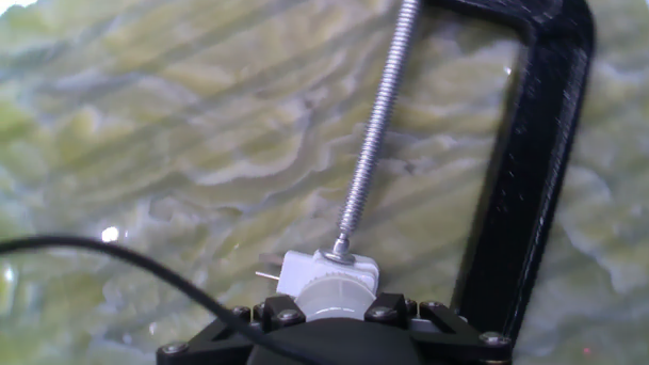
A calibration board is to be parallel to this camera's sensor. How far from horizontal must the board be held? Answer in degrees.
6 degrees
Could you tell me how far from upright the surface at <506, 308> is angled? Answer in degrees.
89 degrees
